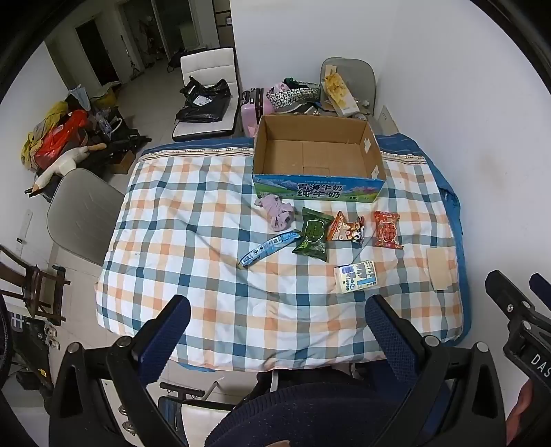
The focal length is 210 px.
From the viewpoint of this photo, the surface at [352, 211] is 55.2 centimeters away.
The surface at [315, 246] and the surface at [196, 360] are 40.3 centimeters apart.
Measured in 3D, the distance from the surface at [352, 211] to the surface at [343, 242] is 9.3 centimeters.
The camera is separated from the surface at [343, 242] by 52.5 centimeters.
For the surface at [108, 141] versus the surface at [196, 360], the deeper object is the surface at [108, 141].
